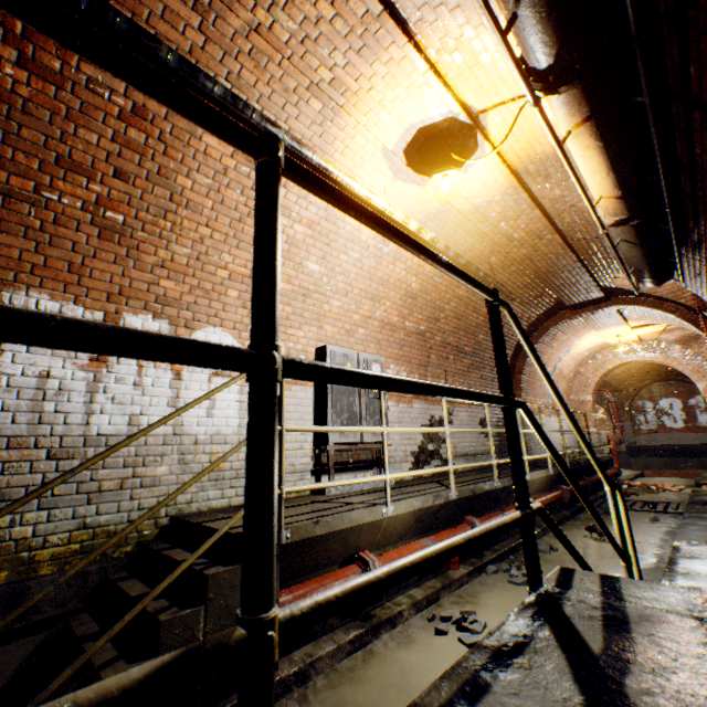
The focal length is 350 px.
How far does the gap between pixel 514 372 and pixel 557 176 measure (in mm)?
6525

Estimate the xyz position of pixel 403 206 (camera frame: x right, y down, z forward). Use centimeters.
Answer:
(69, -203, 488)

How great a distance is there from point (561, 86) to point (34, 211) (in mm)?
3939

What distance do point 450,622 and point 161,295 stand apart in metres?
4.12

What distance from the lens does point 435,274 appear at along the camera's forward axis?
20.5ft

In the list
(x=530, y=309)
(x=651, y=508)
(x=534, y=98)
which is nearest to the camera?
(x=534, y=98)

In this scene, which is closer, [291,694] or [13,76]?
[291,694]

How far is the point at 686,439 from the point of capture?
22.4 m

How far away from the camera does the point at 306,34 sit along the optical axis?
111 inches

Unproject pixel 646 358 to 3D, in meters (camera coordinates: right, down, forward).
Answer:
(10.55, 0.18, 12.71)

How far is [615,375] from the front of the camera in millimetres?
19375

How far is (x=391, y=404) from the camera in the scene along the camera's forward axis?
6027mm

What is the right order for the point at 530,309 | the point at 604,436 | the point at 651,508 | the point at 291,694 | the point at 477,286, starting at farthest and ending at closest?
1. the point at 604,436
2. the point at 530,309
3. the point at 651,508
4. the point at 291,694
5. the point at 477,286

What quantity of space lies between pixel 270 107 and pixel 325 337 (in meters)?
2.78

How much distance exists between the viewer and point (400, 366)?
20.9 feet

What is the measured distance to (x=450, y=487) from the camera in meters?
4.54

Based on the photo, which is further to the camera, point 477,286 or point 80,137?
point 80,137

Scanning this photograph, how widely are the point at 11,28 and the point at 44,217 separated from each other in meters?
1.24

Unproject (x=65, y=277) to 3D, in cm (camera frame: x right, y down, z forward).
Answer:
(-249, -66, 306)

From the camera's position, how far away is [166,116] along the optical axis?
3135mm

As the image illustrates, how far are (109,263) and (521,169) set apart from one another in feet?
15.7

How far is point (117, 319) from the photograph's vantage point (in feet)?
10.9

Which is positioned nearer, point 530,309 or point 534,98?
point 534,98
